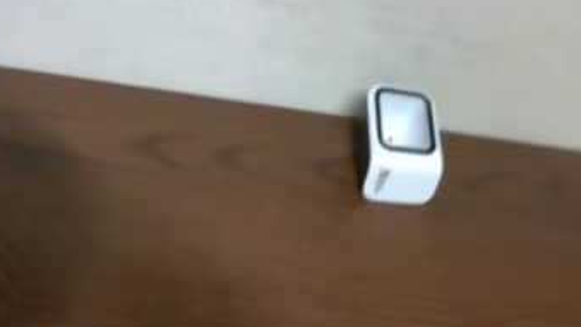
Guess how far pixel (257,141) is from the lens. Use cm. 66.0
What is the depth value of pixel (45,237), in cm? 51.6
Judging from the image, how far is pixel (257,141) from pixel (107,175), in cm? 16.8
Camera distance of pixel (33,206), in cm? 53.7
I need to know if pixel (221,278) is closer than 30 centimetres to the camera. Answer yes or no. No
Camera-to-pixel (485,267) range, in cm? 59.8
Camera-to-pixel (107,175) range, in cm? 57.8
